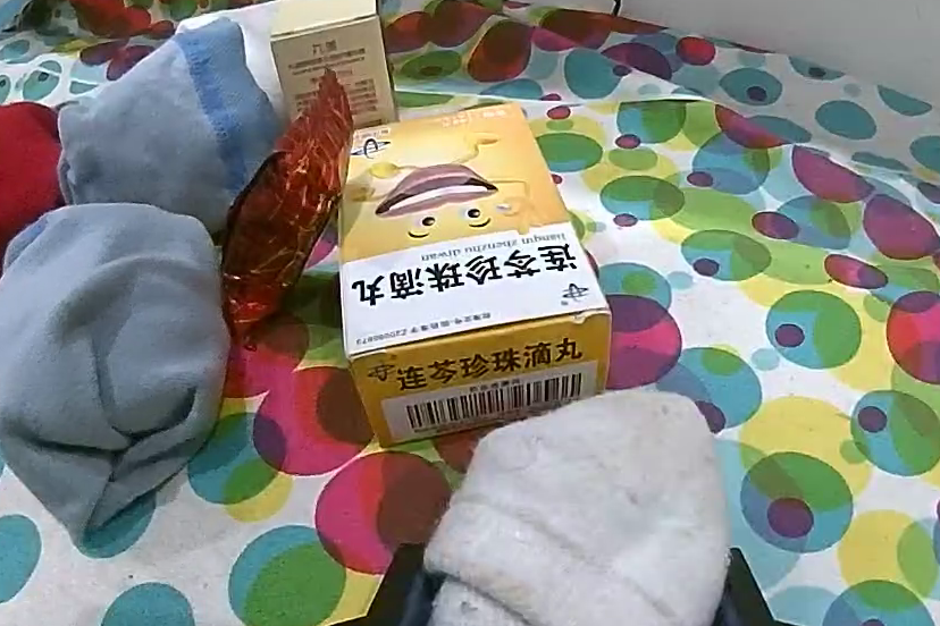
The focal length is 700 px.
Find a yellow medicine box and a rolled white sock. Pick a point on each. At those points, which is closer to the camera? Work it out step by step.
Yellow medicine box: pixel (472, 278), depth ≈ 13.4 cm
Rolled white sock: pixel (569, 584), depth ≈ 9.3 cm
Comparison: 9.3 < 13.4
Closer to the camera: rolled white sock
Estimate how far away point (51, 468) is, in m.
0.112
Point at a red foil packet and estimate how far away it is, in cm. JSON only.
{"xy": [285, 210], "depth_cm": 14.0}
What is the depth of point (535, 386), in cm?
14.0
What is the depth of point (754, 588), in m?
0.101
